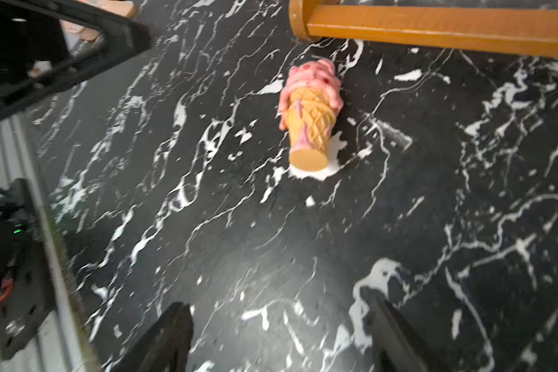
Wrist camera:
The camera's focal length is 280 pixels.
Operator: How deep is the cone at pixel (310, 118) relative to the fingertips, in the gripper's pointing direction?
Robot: 88 mm
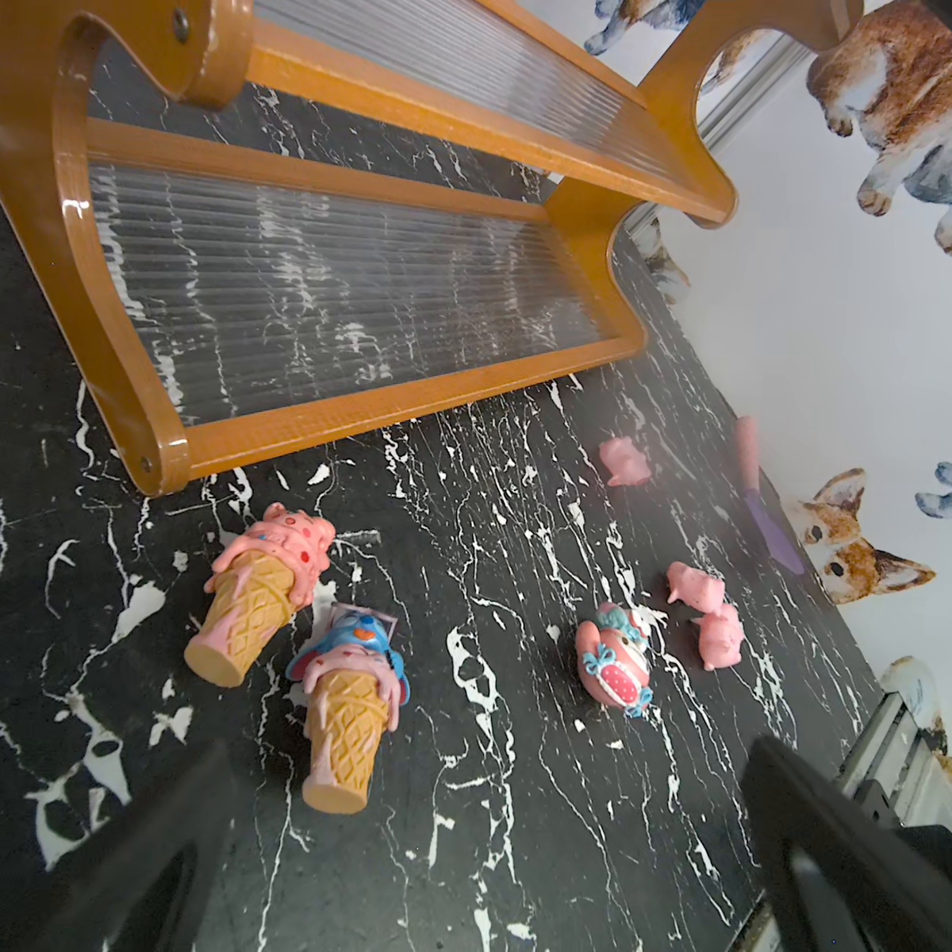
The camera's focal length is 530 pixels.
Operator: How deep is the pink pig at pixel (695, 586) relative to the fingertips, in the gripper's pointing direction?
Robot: 268 mm
